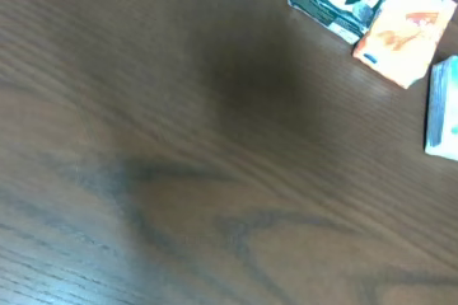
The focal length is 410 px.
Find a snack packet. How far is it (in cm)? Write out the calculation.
Position in the image: (397, 45)
Opposite edges: (378, 12), (436, 47)
Span in the image = √((436 - 378)² + (47 - 12)²) = 68 px
Physical span ≈ 5.2 cm
Depth = focal length · physical span / span in the image = 410 · 5.2 / 68 = 31.4 cm
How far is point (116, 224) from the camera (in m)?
0.266
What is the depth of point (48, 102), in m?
0.260
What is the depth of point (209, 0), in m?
0.291
